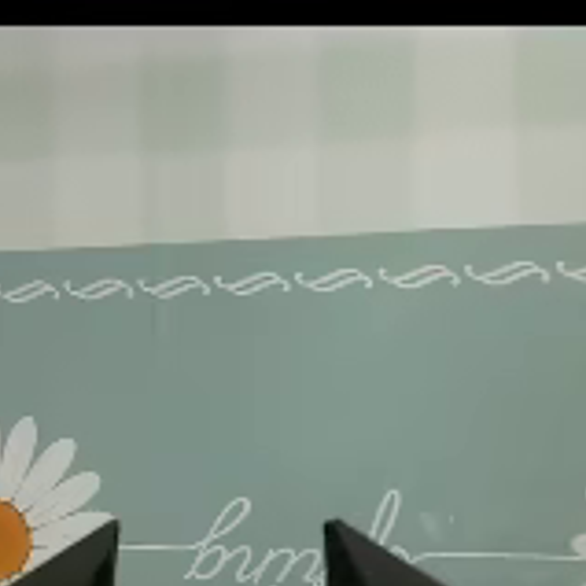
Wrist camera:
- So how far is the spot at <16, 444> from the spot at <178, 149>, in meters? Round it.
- A string stretched from the spot at <16, 444> to the spot at <178, 149> would measure 0.16 meters.
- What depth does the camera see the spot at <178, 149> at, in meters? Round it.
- The range from the camera to the spot at <178, 149> is 0.39 meters.
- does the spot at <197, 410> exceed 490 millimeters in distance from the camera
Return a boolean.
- False
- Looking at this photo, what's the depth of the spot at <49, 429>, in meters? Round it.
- The range from the camera to the spot at <49, 429> is 0.38 meters.
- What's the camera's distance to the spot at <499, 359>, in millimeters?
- The spot at <499, 359> sits 357 millimeters from the camera.
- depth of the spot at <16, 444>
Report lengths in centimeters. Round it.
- From the viewpoint of this photo, the spot at <16, 444> is 38 centimeters away.
